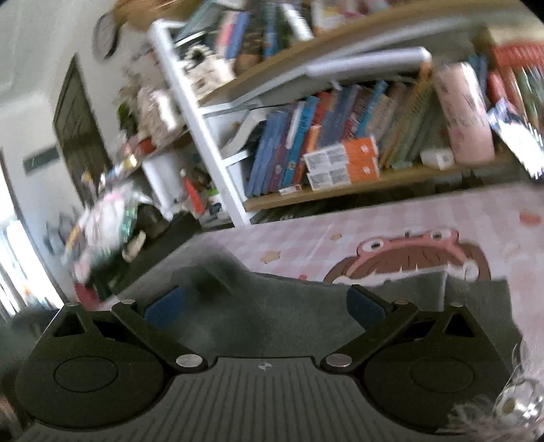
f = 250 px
Depth of the spot at pixel 139,281 from the viewer?
Answer: Its depth is about 585 millimeters.
Estimate depth: the spot at pixel 462,291.
Answer: Estimated at 127 millimeters.
The spot at pixel 72,179 vs the spot at pixel 377,246: is the first one farther from the camera?
Answer: yes
What's the distance to the spot at pixel 271,288 from the camera position?
Answer: Roughly 283 millimeters.
camera to the spot at pixel 79,109 distance pls
Answer: Looks like 1443 millimeters.
